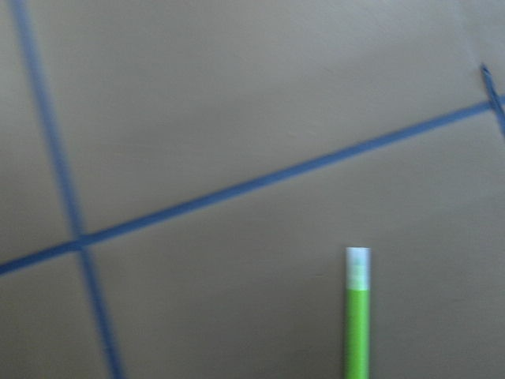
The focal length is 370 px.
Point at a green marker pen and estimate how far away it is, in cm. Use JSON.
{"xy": [357, 323], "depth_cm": 32.9}
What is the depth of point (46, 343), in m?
0.320
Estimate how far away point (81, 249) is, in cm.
32.9
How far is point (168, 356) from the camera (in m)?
0.322
